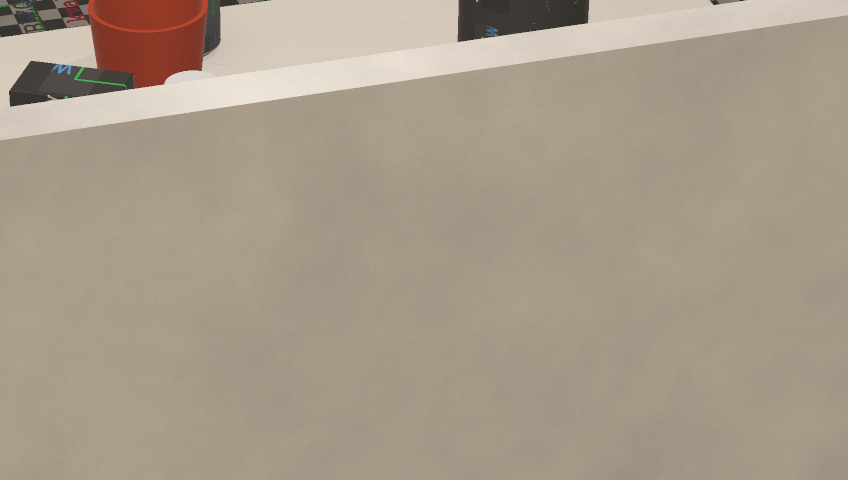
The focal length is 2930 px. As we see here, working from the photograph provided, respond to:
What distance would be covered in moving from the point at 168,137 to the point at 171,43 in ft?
2.62

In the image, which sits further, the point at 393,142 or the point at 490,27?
the point at 490,27

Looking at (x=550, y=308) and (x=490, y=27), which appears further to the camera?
(x=490, y=27)

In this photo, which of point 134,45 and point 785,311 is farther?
point 134,45

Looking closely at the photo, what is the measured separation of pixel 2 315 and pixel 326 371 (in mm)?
115

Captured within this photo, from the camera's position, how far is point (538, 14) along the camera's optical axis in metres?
1.67

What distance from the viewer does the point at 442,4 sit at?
77.03 inches

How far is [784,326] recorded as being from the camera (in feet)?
3.38

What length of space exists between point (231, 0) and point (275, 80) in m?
2.93

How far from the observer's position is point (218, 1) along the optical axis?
6.154 ft

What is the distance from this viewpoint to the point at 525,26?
1673 millimetres

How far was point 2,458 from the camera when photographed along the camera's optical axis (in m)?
0.95

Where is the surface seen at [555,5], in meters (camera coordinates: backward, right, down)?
(-1.670, 0.075, -0.134)

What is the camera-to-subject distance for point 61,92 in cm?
164.1

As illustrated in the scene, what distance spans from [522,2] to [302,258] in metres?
0.74

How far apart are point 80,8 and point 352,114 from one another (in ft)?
9.58

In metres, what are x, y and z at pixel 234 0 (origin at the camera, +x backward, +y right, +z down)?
(-3.833, -0.248, -0.314)

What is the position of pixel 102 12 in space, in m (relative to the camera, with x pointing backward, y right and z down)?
(-1.736, -0.191, -0.135)

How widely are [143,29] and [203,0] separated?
0.05m

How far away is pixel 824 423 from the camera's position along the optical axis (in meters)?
1.06

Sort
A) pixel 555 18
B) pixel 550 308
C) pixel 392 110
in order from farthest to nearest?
pixel 555 18 > pixel 550 308 > pixel 392 110

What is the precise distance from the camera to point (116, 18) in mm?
1748

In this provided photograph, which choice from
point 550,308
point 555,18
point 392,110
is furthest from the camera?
point 555,18
